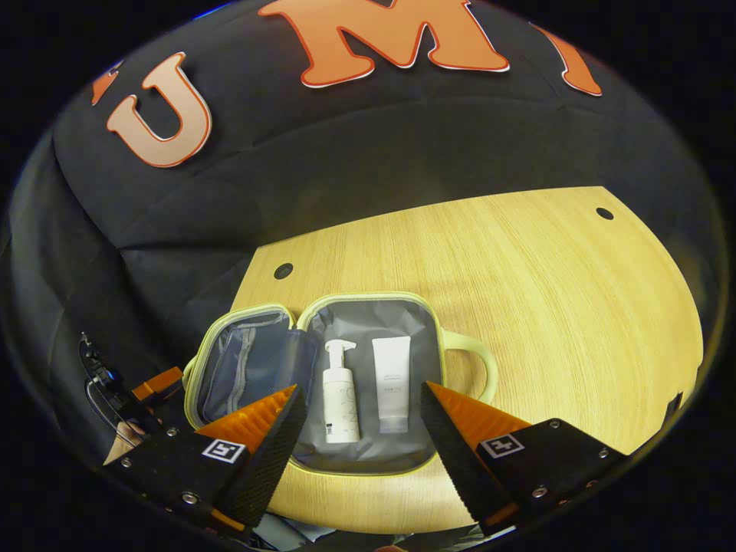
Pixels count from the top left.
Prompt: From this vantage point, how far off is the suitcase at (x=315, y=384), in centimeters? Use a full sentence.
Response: The camera sees the suitcase at (x=315, y=384) at a depth of 31.9cm.

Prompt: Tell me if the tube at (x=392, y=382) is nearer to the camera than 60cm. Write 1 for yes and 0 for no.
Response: 1

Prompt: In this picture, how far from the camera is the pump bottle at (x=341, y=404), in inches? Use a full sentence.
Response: The z-distance from the camera to the pump bottle at (x=341, y=404) is 11.0in.

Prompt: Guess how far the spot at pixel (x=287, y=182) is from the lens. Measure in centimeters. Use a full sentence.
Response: From the lens, the spot at pixel (x=287, y=182) is about 45.2cm away.

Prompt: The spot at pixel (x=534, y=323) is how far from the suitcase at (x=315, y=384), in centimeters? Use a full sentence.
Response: Measured in 3D, the distance from the suitcase at (x=315, y=384) to the spot at pixel (x=534, y=323) is 36.2cm.

